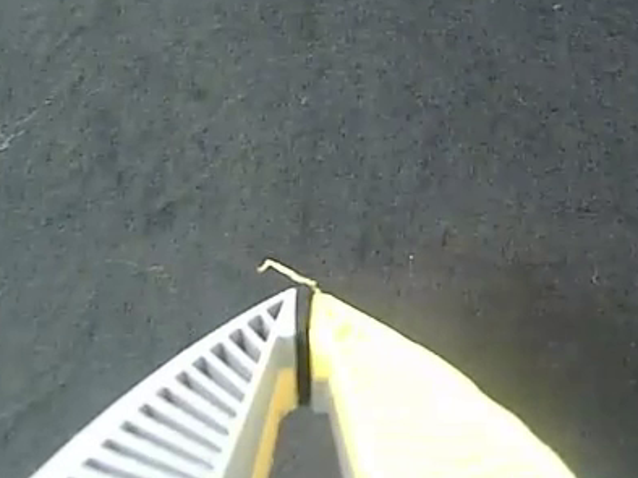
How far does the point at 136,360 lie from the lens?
196 mm

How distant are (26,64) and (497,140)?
14.6cm

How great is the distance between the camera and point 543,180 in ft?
0.60

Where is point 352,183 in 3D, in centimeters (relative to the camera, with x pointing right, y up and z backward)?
(0.9, 1.5, -19.5)

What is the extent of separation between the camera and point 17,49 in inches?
9.09

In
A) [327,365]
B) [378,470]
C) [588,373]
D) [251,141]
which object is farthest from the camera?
[251,141]

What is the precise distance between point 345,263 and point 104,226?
0.07 m

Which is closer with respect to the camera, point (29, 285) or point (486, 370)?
point (486, 370)

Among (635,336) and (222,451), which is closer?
(222,451)

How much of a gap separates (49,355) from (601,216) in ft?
0.48

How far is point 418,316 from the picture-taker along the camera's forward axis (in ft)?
0.60

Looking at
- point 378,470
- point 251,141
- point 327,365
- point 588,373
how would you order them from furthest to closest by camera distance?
point 251,141, point 588,373, point 327,365, point 378,470

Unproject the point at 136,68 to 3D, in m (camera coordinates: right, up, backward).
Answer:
(-0.055, 0.051, -0.220)

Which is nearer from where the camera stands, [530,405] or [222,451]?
[222,451]

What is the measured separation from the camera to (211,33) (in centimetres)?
21.7

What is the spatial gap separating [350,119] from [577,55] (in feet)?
0.21

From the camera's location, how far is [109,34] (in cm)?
22.5

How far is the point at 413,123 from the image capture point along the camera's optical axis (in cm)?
19.6

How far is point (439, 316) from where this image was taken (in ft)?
0.59

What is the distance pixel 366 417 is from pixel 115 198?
13.4 centimetres

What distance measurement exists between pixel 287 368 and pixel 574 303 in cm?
8.8

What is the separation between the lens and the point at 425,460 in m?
0.09

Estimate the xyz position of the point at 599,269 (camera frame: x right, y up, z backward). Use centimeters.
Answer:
(6.7, -0.7, -17.6)
